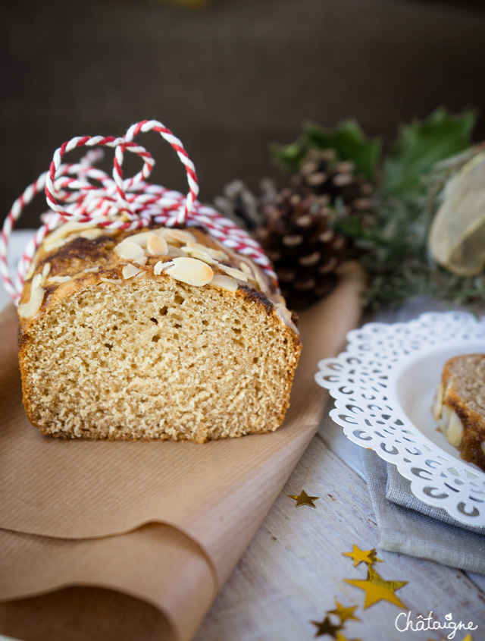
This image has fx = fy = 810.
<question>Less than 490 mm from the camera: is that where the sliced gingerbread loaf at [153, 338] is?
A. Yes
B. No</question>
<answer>A</answer>
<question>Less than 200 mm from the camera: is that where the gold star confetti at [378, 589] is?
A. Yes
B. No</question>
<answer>B</answer>
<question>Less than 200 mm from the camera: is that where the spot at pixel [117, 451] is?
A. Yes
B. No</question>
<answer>B</answer>
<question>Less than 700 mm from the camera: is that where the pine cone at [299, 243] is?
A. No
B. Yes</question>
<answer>B</answer>
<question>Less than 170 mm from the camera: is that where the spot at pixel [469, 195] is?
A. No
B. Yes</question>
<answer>A</answer>
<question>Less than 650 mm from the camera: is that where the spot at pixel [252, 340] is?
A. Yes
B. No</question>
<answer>A</answer>
